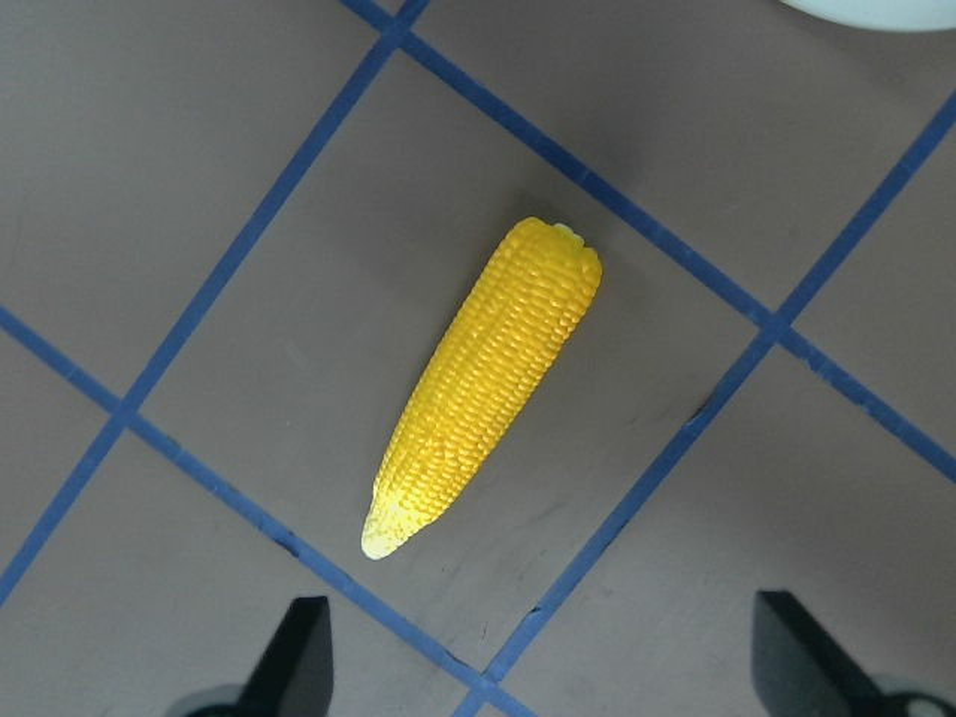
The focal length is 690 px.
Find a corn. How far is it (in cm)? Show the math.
Location: (535, 287)
Opposite edges: (364, 550), (573, 231)
Apparent size = sqrt((573 - 364)^2 + (550 - 231)^2) = 381 px
True size: about 18.7 cm
Distance = focal length * true size / apparent size = 690 * 18.7 / 381 = 33.9 cm
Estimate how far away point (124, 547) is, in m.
0.38
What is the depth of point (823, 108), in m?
0.34
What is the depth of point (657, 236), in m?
0.35
